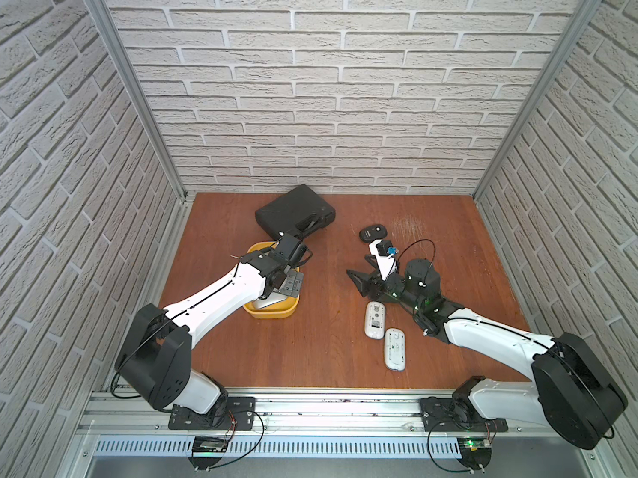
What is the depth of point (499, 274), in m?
1.011
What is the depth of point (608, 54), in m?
0.713
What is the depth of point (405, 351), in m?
0.842
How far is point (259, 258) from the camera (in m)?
0.619
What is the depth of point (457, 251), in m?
1.067
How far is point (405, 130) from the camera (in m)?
1.052
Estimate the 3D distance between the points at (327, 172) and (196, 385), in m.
0.839
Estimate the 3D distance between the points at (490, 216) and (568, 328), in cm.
48.2
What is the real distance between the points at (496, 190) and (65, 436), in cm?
145.5
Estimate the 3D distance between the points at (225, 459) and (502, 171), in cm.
121.0
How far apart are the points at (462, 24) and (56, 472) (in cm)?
143.2
